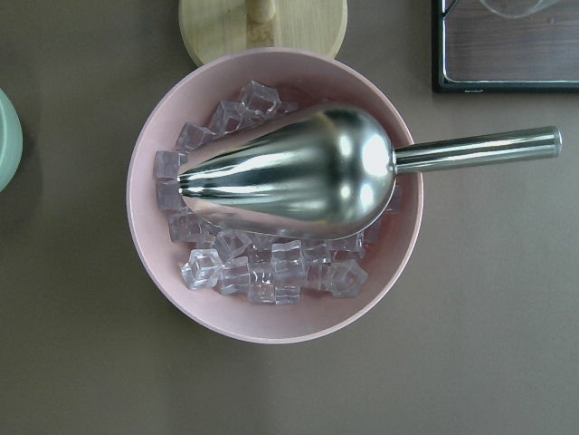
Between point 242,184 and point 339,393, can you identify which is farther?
point 339,393

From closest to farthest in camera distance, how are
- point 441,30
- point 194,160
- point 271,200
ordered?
point 271,200
point 194,160
point 441,30

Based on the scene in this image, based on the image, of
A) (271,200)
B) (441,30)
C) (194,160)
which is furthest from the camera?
(441,30)

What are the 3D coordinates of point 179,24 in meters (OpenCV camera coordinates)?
(-0.099, -0.171, 0.373)

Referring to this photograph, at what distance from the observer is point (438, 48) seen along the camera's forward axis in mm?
365

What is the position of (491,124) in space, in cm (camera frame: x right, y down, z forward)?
(18.1, -8.2, 37.7)

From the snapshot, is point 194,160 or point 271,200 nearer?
point 271,200

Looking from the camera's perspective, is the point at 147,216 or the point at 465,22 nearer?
the point at 147,216

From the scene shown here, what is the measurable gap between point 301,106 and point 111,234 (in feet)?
0.673

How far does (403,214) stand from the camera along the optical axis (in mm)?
301

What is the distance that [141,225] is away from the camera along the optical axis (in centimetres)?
28.9

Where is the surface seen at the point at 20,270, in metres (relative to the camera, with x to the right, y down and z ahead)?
(-0.246, 0.049, 0.380)

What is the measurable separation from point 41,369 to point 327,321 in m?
0.274

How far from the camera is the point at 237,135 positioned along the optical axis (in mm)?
295

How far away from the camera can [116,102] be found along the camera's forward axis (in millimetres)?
381

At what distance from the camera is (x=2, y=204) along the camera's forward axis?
0.381 metres

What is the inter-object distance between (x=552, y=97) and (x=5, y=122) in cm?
46.2

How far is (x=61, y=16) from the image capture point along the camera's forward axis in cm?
38.3

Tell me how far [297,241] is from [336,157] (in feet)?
0.260

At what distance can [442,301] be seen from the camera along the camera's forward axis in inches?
14.75

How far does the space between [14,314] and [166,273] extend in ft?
0.625

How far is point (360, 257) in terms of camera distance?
32.4cm

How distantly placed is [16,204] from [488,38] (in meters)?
0.451
